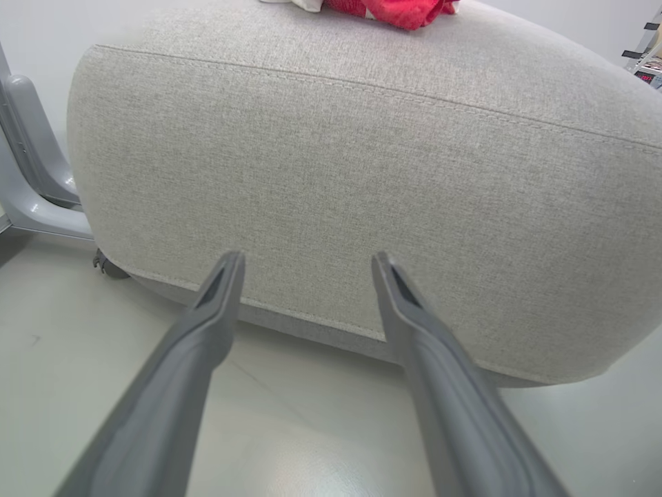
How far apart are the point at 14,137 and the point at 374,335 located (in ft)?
1.833

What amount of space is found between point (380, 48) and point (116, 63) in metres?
0.206

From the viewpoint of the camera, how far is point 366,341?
0.347 m

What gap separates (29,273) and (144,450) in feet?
1.961

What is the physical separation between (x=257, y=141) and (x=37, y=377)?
392 millimetres

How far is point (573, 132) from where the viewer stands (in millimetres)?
216

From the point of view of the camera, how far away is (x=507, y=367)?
316 millimetres

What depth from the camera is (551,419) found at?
16.37 inches

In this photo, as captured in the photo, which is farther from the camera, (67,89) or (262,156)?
(67,89)

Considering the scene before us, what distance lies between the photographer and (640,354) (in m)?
0.511

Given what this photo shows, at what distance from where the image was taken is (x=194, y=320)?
0.266 ft

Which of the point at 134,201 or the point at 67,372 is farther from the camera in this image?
the point at 67,372

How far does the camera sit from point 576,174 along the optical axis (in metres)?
0.217

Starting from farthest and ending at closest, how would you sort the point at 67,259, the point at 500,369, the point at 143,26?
the point at 67,259 > the point at 500,369 > the point at 143,26

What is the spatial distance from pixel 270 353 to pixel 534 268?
32.0cm

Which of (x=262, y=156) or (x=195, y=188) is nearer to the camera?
(x=262, y=156)

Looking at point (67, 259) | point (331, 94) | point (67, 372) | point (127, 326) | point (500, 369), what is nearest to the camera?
point (331, 94)

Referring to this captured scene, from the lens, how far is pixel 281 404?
15.47 inches

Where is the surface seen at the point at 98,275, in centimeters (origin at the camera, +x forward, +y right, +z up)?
(49.4, -35.2, -4.2)

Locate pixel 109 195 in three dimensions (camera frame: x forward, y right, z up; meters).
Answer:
(0.301, -0.206, 0.049)

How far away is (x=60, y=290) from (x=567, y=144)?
0.611 m

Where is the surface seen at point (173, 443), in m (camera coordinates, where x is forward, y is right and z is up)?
(0.061, -0.029, -0.036)

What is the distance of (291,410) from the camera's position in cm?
39.0
